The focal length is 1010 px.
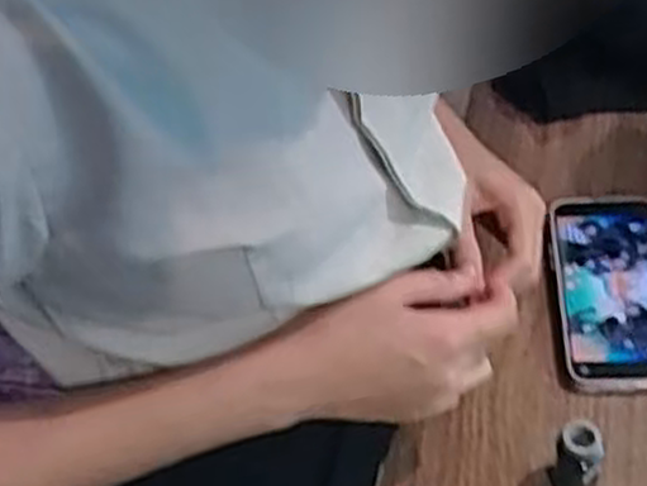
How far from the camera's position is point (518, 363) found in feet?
2.215

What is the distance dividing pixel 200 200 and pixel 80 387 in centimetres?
16.2

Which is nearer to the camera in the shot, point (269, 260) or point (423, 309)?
point (269, 260)

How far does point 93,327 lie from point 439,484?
0.806ft

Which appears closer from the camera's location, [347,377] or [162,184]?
[162,184]

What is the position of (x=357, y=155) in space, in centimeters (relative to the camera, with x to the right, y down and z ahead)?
(1.7, -4.3, 49.2)

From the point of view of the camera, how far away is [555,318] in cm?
68.6

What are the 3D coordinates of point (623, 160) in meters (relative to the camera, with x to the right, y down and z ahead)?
(0.236, -0.065, 0.779)

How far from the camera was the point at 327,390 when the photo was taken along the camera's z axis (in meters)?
0.521

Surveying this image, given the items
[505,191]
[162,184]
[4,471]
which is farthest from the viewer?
[505,191]

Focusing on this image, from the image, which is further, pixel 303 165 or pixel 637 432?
pixel 637 432

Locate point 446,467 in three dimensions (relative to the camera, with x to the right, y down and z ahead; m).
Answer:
(0.077, 0.141, 0.630)

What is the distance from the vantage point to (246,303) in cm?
50.0

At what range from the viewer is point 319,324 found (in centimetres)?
51.9

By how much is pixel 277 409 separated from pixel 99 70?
0.699 feet

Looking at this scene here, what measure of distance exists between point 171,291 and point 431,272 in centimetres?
15.7

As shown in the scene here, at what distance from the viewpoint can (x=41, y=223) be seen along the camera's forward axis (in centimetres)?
40.5

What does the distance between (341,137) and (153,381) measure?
0.523ft

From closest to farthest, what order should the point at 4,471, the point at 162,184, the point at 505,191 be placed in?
the point at 162,184 < the point at 4,471 < the point at 505,191

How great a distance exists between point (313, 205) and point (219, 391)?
0.114 metres

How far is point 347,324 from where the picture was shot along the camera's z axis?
0.519 meters

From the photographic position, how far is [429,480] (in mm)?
625

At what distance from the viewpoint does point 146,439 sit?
0.514 metres
